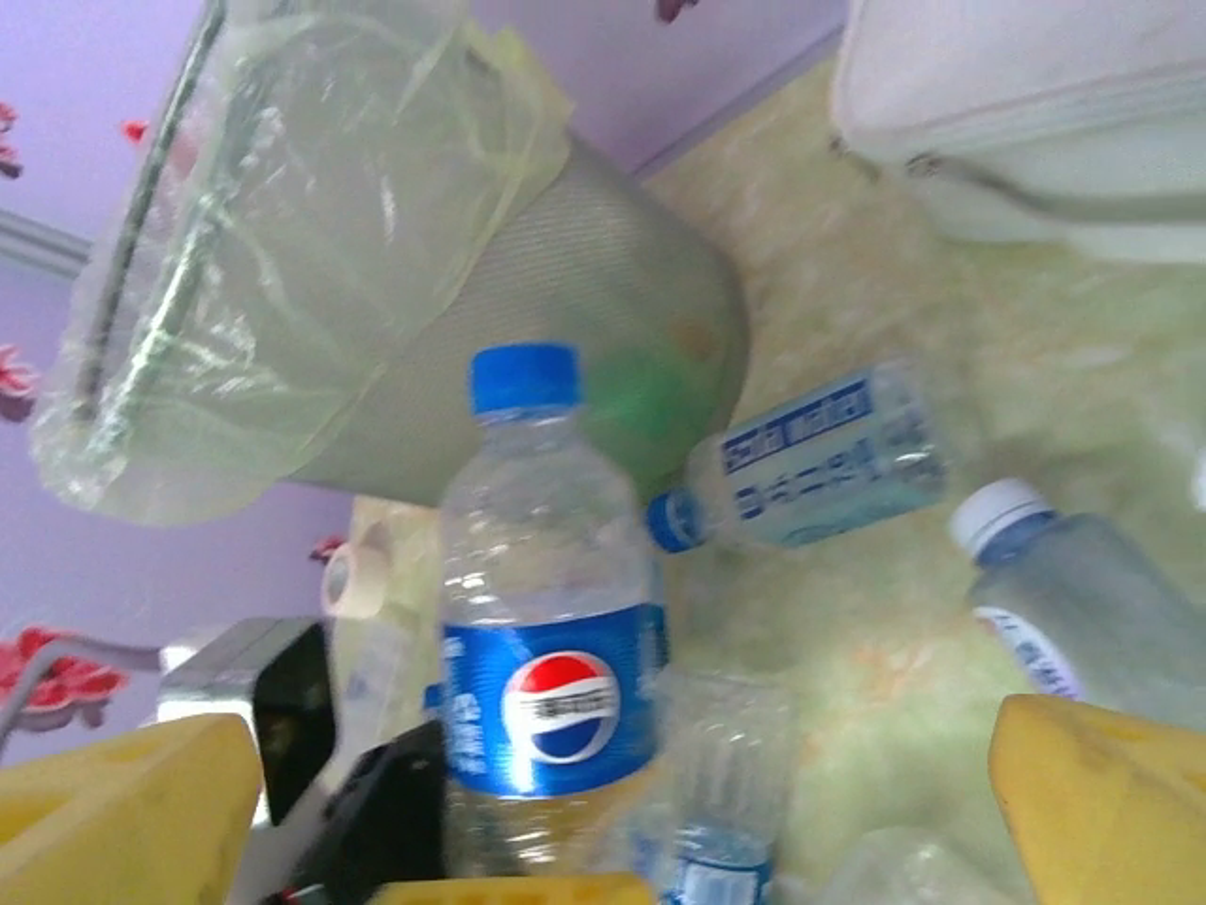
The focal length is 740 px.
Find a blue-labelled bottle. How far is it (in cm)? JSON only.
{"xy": [839, 460], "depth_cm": 29.5}
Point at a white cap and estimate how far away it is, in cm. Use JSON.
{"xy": [1003, 500], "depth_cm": 26.0}
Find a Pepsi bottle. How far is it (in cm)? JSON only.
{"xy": [551, 649], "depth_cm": 17.6}
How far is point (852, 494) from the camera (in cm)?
29.6
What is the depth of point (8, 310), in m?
0.678
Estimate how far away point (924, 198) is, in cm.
30.9
